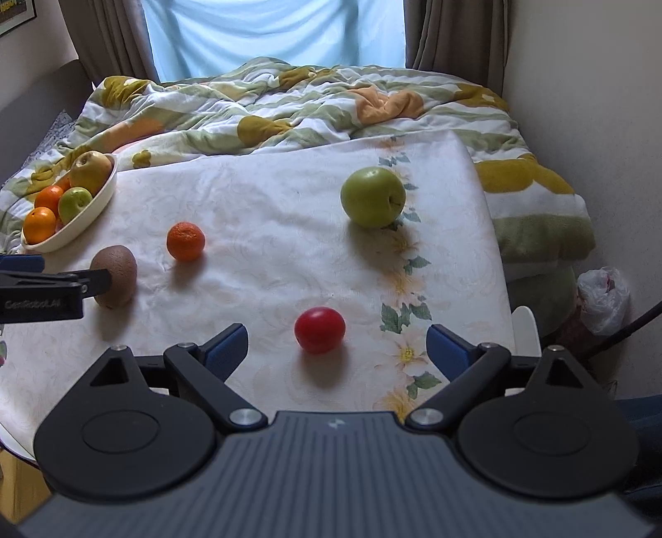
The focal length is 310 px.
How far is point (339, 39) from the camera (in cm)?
120.9
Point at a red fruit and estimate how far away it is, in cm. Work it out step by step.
Pixel: (320, 329)
Endpoints: (297, 340), (343, 319)
Apparent span = sqrt((343 - 297)^2 + (340 - 319)^2) = 51 px
True span: about 3.3 cm
Distance from the camera = focal length * true span / apparent span = 310 * 3.3 / 51 = 20.1 cm
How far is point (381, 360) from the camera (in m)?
0.19
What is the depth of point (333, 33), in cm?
118.5
